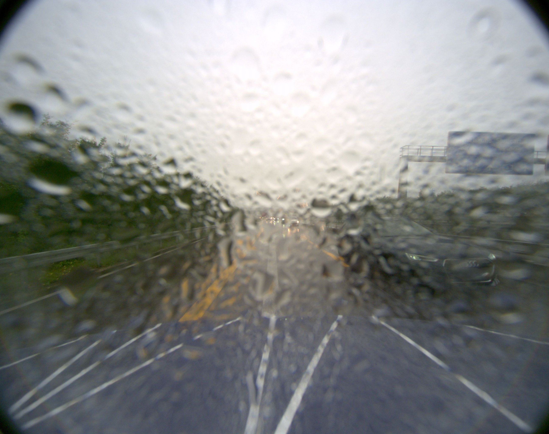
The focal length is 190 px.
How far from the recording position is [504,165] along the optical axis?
20170 millimetres

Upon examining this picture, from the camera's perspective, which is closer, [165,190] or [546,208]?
[165,190]

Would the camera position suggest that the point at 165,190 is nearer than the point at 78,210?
No

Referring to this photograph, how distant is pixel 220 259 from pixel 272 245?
374cm

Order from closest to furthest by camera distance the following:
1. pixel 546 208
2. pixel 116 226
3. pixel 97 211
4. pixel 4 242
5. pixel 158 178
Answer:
pixel 4 242, pixel 97 211, pixel 116 226, pixel 158 178, pixel 546 208

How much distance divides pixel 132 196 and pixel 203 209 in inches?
642

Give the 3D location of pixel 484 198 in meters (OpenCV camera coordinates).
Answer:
(39.07, -3.84, 36.13)

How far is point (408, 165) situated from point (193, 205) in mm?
26146

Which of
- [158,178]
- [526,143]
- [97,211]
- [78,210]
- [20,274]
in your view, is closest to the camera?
[20,274]

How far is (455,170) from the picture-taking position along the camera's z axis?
20017mm

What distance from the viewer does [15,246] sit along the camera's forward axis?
6922 mm

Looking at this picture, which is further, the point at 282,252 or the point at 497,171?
the point at 497,171

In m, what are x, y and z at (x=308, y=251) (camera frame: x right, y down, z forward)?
(1.52, 1.50, 8.83)

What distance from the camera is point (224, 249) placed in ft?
32.9

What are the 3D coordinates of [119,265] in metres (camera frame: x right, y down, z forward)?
(-5.85, 1.73, 7.24)

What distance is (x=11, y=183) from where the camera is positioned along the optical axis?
24.0 ft

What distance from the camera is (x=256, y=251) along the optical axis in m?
9.31

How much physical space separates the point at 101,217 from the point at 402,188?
25.6m

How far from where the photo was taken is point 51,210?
28.0ft

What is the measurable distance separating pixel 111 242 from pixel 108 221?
1315mm

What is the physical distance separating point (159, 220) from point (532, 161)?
3804 cm

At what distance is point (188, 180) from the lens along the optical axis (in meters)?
25.8

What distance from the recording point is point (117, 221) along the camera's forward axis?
11732 mm
